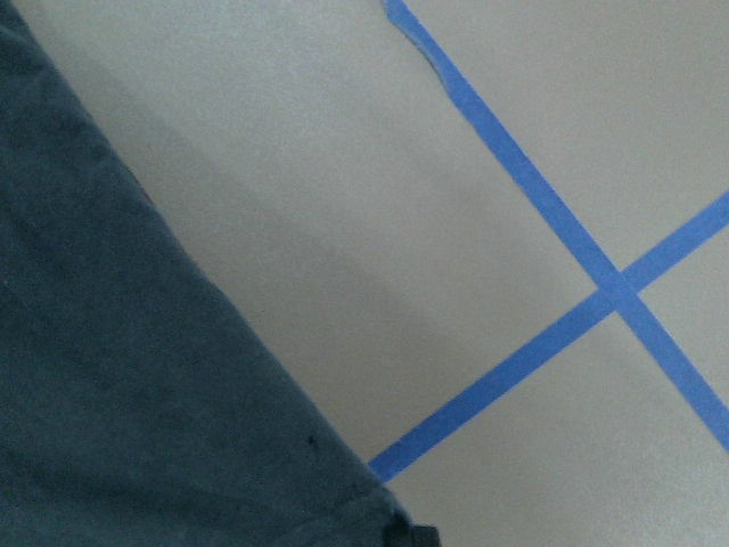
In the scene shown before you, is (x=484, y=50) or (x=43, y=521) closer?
(x=43, y=521)

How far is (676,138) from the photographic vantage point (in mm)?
207

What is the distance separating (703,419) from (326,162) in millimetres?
175

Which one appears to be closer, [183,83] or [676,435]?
[676,435]

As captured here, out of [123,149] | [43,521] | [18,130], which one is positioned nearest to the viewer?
[43,521]

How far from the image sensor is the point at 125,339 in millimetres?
184

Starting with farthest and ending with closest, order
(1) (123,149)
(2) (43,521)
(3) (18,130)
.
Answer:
(1) (123,149) → (3) (18,130) → (2) (43,521)

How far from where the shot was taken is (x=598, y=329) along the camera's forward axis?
0.20m

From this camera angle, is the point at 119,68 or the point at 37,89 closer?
the point at 37,89

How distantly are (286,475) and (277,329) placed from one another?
0.187 feet

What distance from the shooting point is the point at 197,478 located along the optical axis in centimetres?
17.6

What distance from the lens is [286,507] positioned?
17.0 cm

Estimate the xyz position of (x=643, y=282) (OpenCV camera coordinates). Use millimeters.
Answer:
(107, 4, 203)

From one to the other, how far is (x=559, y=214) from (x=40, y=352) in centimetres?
19.8

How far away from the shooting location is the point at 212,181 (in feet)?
0.70

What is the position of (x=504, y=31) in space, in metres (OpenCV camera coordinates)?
(0.056, -0.098, 0.215)

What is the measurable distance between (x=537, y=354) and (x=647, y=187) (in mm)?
79

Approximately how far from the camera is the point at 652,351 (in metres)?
0.20

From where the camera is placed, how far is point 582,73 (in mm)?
212

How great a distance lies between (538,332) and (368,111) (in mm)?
111

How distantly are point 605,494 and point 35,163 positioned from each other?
245 millimetres

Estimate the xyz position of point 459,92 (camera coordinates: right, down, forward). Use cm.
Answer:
(3.8, -7.2, 21.3)

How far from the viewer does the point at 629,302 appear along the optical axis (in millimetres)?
202
